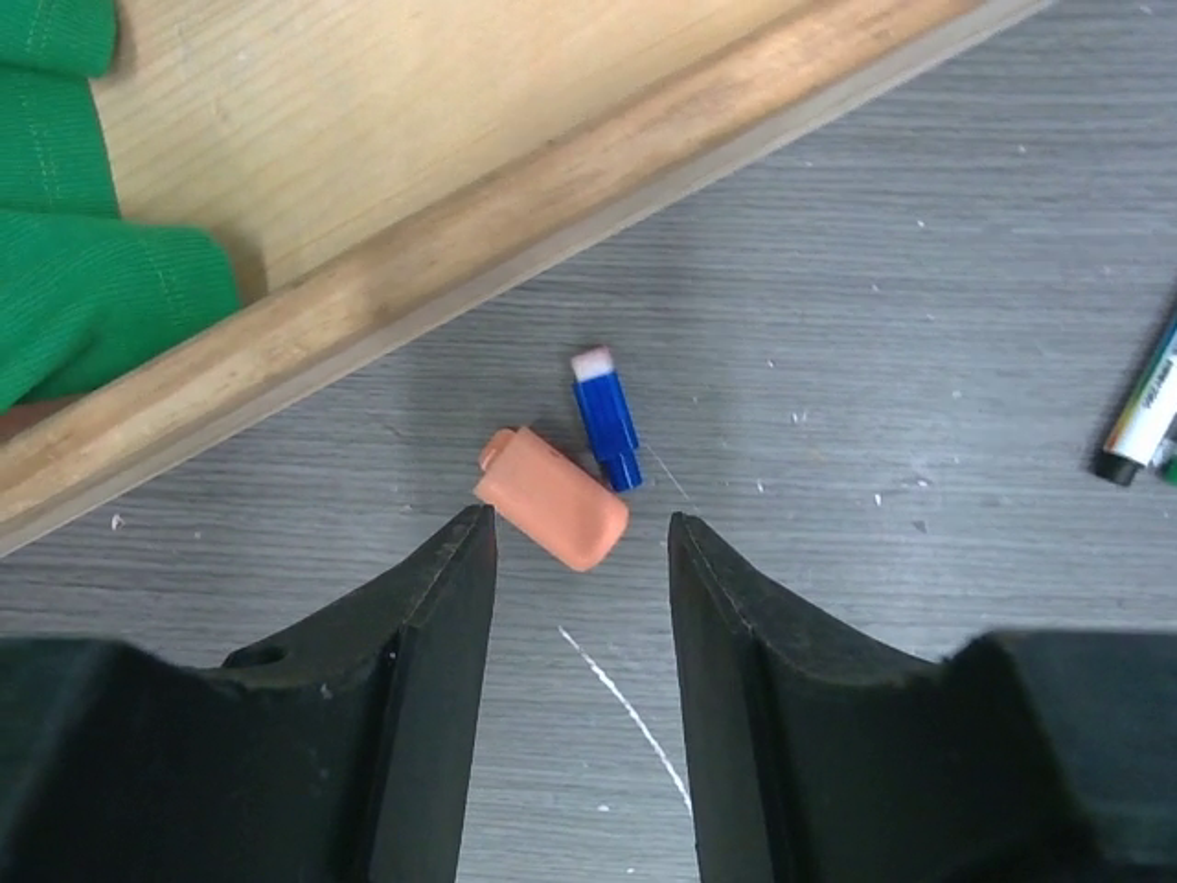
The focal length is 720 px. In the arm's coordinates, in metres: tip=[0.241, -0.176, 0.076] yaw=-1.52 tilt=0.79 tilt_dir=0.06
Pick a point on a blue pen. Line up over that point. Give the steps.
Blue pen: pixel (598, 390)
Where the gripper would land: (581, 491)
Error right in the picture ≈ 0.005 m
Error up in the picture ≈ 0.028 m
Picture right, in the arm's axes = (cos(yaw), sin(yaw)) = (cos(-1.52), sin(-1.52)) = (0.051, -0.999)
Picture up, in the arm's axes = (-sin(yaw), cos(yaw)) = (0.999, 0.051)
Move = error right * picture right + error up * picture up = 0.005 * (0.051, -0.999) + 0.028 * (0.999, 0.051) = (0.028, -0.004) m
New position = tip + move = (0.241, -0.176) + (0.028, -0.004) = (0.269, -0.180) m
Distance to move = sqrt(0.028^2 + (-0.004)^2) = 0.028 m
Lined up to begin with (within 0.02 m)? 0.028 >= 0.02, so no
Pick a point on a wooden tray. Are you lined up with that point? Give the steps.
Wooden tray: pixel (390, 160)
Where the gripper would land: (581, 491)
Error right in the picture ≈ -0.053 m
Error up in the picture ≈ 0.090 m
Picture right, in the arm's axes = (cos(yaw), sin(yaw)) = (cos(-1.52), sin(-1.52)) = (0.051, -0.999)
Picture up, in the arm's axes = (-sin(yaw), cos(yaw)) = (0.999, 0.051)
Move = error right * picture right + error up * picture up = -0.053 * (0.051, -0.999) + 0.090 * (0.999, 0.051) = (0.087, 0.058) m
New position = tip + move = (0.241, -0.176) + (0.087, 0.058) = (0.328, -0.118) m
Distance to move = sqrt(0.087^2 + 0.058^2) = 0.105 m
Lined up (within 0.02 m)? 0.105 >= 0.02, so no
